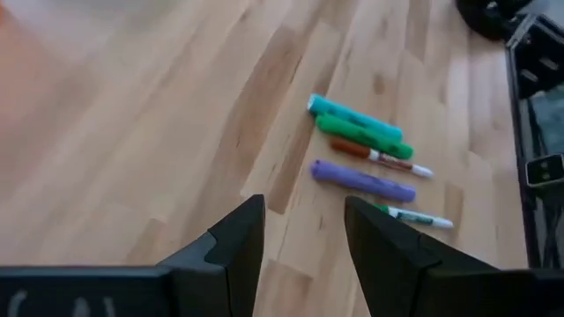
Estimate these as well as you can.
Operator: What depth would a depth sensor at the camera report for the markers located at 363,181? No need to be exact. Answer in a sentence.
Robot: That's 0.30 metres.
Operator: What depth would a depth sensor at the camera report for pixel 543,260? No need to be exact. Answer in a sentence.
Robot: That's 0.35 metres.
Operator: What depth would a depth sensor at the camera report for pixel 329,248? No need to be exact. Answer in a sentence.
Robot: That's 0.27 metres.
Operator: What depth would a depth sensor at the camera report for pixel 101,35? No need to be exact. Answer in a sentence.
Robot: That's 0.27 metres.
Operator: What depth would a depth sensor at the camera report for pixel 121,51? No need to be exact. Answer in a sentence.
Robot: That's 0.27 metres.
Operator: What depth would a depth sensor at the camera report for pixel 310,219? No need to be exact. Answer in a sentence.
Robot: That's 0.27 metres.
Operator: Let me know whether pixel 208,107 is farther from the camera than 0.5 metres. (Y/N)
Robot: N
